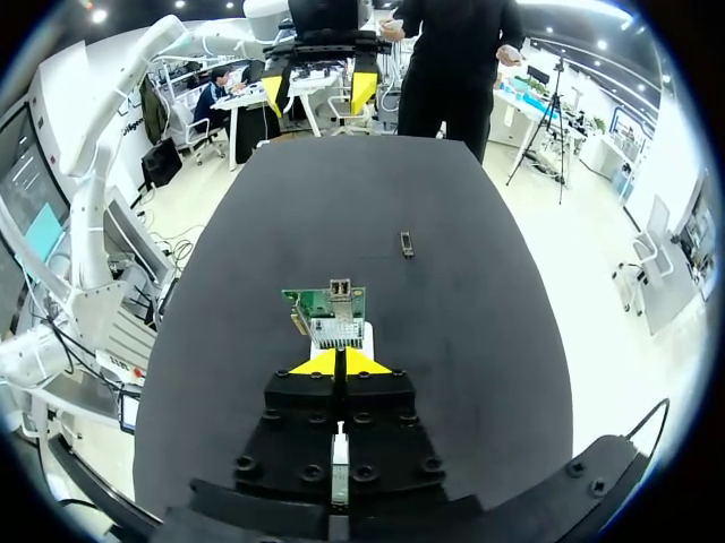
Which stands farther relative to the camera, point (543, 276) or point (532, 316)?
point (543, 276)

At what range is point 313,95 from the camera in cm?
188.1

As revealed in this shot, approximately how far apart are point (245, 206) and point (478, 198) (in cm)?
52.1

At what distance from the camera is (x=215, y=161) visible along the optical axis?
233.2 cm

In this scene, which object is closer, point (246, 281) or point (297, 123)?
point (246, 281)

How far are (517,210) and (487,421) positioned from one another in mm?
1944

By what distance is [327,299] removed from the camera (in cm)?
18.3

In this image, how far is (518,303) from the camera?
0.306m

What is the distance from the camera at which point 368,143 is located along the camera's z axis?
0.634m

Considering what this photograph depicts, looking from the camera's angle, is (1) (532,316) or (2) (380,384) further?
(1) (532,316)

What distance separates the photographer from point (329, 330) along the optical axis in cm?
23.6

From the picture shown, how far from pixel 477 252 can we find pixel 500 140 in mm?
3176

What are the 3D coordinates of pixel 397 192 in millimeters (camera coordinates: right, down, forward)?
(102, -150, 483)

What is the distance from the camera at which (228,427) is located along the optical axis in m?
0.228

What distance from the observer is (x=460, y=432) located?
0.211 meters

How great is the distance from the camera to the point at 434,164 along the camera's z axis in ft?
1.803

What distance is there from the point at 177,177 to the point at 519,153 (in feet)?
12.722

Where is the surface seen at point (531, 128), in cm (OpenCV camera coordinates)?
(177.0, -131.2, 151.4)

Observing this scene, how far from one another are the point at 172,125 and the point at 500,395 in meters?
3.973

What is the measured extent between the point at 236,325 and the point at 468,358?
33.1 cm

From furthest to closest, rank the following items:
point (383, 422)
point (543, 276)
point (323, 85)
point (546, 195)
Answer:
1. point (546, 195)
2. point (323, 85)
3. point (543, 276)
4. point (383, 422)

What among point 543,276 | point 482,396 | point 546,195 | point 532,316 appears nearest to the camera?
point 482,396

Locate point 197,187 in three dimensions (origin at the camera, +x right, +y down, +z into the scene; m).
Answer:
(-1.552, -0.793, 2.026)
